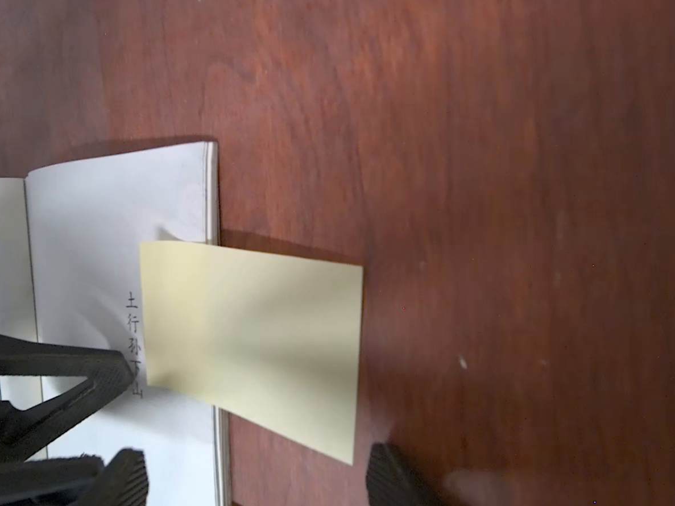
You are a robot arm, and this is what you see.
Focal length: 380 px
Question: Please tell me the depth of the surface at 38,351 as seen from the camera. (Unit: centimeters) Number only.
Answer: 13.2

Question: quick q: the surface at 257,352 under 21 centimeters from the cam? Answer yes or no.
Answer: Yes

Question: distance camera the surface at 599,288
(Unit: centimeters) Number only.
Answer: 7.7

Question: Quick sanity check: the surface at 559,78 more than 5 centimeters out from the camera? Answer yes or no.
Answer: Yes

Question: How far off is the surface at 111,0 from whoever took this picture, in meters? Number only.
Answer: 0.139

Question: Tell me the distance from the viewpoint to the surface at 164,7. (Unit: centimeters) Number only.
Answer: 12.4

